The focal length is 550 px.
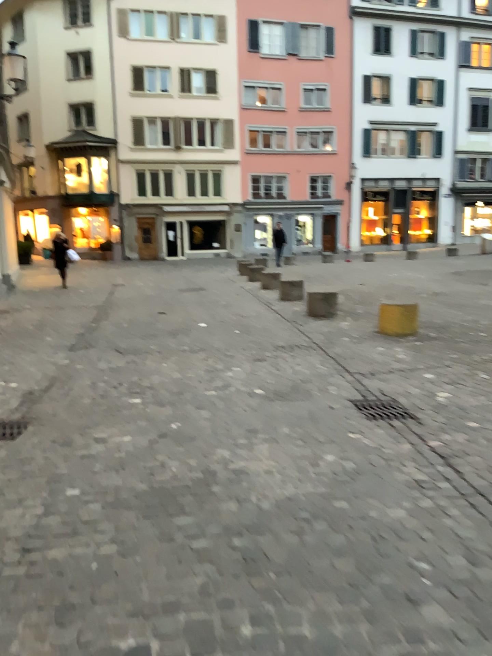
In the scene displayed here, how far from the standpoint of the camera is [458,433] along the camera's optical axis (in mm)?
3773

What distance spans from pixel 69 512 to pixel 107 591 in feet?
2.47

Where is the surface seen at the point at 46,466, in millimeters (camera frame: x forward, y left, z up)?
(3348, 1218, -892)

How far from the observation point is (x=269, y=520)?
2572 millimetres

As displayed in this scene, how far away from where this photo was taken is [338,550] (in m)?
2.31

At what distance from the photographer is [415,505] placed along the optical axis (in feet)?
8.98

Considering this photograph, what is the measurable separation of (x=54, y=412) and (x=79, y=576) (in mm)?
2471

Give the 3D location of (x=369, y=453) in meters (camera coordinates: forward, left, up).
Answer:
(3.43, -0.78, -0.83)

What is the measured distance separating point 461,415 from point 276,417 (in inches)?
55.0

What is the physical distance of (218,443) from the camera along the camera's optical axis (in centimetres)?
361

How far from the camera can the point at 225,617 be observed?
1.90 metres

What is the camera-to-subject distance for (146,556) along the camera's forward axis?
231cm

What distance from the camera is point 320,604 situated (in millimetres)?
1959

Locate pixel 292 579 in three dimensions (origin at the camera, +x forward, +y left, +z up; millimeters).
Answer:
(2111, -182, -998)

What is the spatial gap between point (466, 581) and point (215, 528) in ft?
3.52

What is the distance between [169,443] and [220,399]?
3.38 feet

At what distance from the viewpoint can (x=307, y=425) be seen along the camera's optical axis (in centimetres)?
396
